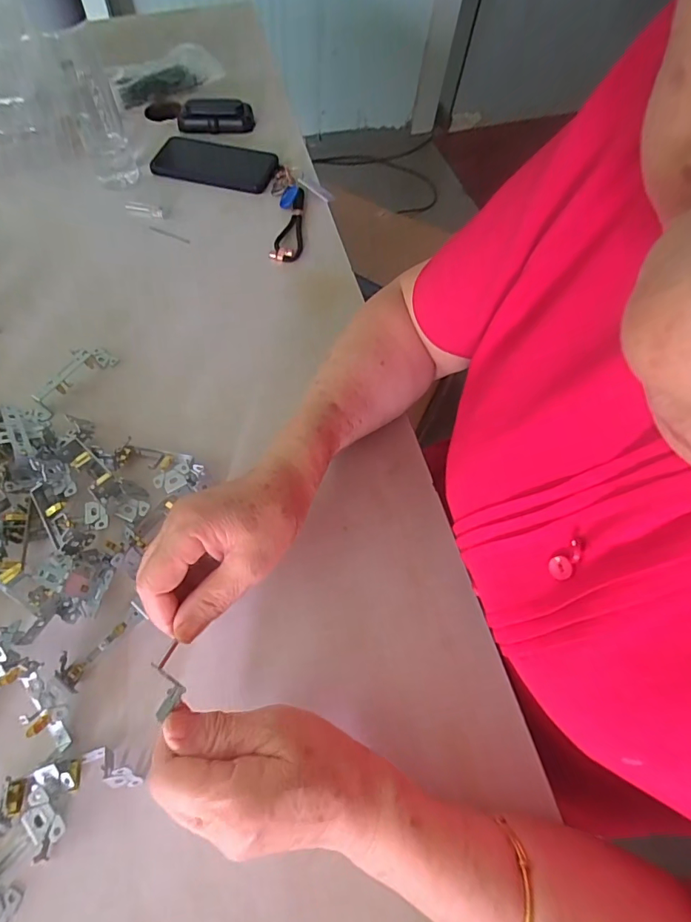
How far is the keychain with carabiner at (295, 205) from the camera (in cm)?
55.6
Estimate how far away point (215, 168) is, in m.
0.603
